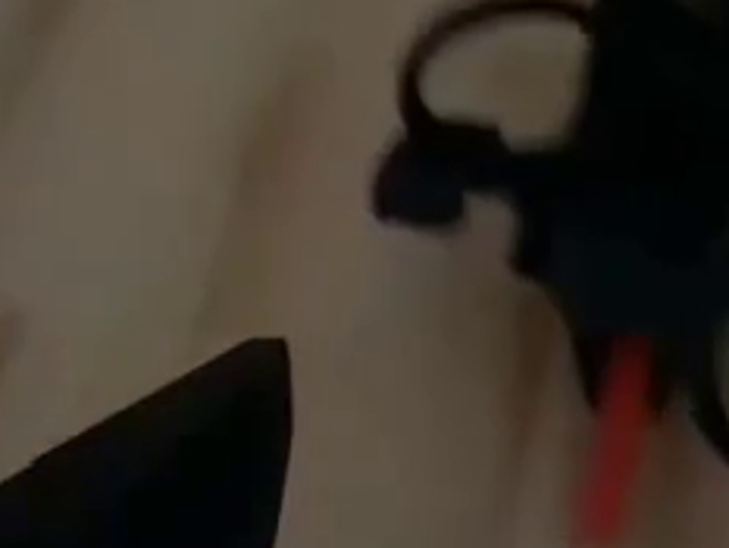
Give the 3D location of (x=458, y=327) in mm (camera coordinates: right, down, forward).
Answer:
(37, 20, 394)

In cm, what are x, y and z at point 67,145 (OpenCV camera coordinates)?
(-12.6, -5.6, 45.0)

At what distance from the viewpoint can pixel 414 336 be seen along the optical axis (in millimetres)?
395

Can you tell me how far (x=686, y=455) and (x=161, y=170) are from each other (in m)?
0.24

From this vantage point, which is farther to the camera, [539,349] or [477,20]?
[477,20]

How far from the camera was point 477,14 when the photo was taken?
0.44 m

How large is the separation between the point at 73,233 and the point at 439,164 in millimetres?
185

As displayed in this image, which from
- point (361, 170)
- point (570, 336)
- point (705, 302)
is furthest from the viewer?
point (361, 170)

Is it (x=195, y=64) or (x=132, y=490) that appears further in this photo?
(x=195, y=64)

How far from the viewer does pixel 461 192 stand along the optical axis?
1.038ft

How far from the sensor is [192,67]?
455 mm

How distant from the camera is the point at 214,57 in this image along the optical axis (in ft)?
1.50

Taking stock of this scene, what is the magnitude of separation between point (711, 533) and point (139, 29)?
0.32 meters

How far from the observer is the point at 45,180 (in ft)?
1.46

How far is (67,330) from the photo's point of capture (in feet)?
1.38

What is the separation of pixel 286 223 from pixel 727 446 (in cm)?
19.3

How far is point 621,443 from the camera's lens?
35.1cm

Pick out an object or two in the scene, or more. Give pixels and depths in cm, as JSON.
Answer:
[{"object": "red block", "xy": [621, 439], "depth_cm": 35.1}]
